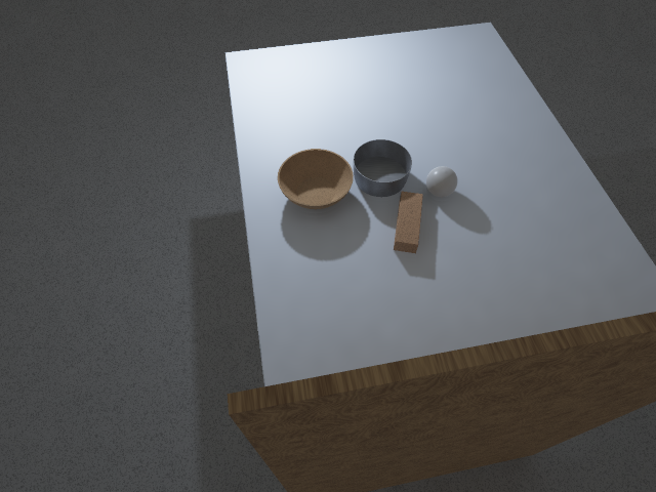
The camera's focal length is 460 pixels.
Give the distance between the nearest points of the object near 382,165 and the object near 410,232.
about 1.5 cm
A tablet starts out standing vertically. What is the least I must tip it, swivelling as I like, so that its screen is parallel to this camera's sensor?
about 57°
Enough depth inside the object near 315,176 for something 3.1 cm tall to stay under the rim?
yes
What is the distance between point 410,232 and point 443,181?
about 13.7 cm
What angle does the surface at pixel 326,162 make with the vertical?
about 33°
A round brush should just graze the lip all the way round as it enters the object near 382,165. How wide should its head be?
about 12.6 cm
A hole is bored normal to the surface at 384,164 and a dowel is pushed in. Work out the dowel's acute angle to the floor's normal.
about 0°
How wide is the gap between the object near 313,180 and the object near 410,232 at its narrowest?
about 10.8 cm
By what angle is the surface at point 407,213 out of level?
about 0°
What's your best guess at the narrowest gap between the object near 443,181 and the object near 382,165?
about 3.9 cm
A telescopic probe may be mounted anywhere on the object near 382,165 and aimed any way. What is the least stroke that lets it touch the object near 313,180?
about 0.8 cm
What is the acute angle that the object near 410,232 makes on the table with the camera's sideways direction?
about 80°
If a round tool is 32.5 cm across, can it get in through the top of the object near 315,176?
no
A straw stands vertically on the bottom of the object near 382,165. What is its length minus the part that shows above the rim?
about 5.0 cm
